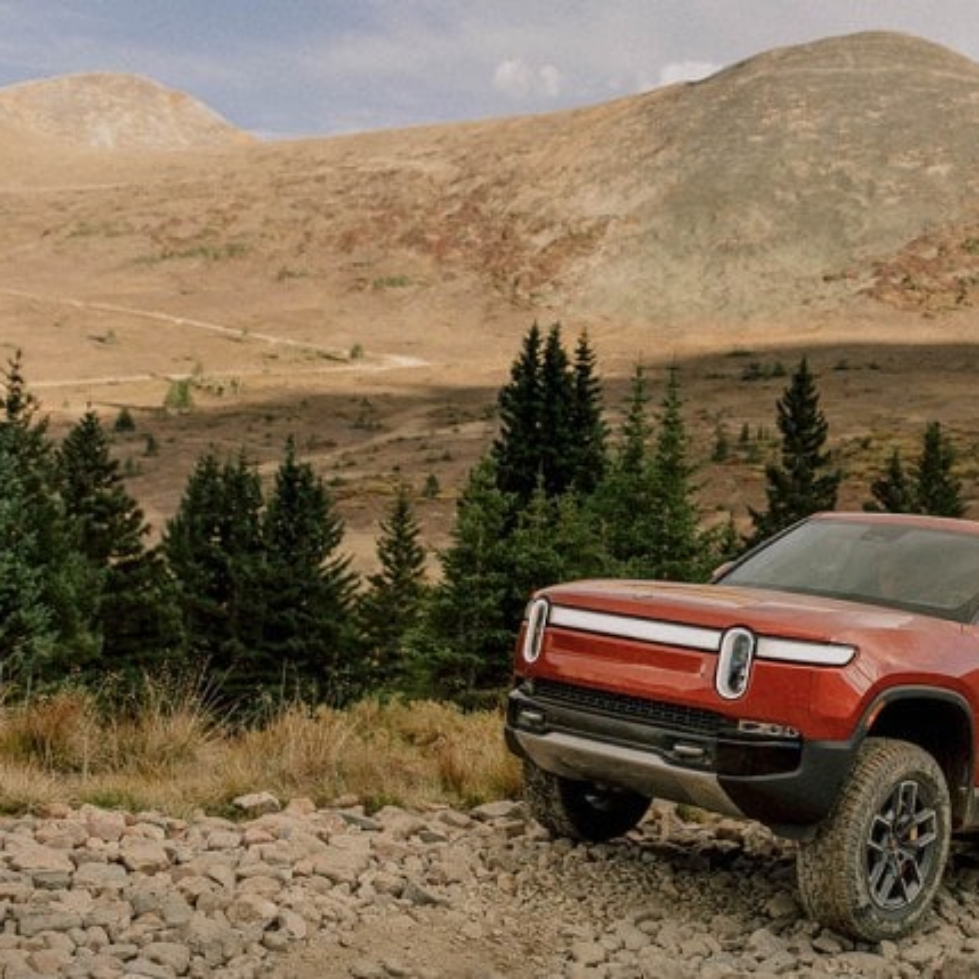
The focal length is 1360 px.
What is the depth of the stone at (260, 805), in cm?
750.8
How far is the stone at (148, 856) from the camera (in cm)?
623.4
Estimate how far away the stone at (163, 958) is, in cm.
521.1
